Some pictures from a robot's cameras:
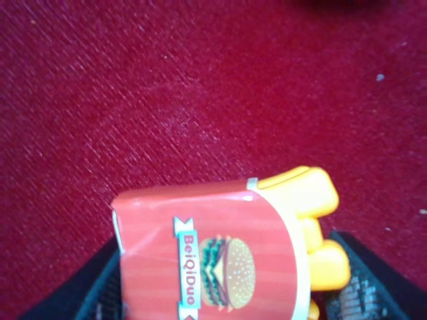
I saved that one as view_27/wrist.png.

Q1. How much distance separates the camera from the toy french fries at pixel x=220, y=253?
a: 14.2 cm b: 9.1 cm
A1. b

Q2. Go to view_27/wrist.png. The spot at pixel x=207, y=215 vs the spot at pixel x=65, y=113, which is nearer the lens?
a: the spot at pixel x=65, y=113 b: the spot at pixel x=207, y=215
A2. b

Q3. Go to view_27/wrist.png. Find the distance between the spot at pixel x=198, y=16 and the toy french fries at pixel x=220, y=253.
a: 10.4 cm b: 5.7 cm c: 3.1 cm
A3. a

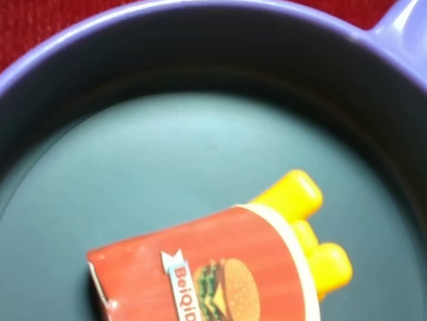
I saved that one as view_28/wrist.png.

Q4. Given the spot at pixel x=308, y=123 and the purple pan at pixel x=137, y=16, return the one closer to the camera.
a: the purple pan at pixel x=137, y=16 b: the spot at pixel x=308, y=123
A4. a

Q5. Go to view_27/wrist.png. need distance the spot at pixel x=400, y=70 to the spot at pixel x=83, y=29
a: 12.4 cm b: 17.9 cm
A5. a

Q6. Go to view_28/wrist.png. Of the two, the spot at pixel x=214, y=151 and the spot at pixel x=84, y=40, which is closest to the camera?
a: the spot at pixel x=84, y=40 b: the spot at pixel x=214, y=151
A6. a

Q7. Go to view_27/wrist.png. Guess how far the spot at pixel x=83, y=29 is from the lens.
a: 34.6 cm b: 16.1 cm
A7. b

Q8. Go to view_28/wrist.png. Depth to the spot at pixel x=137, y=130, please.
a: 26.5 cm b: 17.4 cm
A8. b

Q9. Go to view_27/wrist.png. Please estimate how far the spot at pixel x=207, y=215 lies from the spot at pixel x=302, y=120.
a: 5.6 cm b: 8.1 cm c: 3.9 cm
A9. b

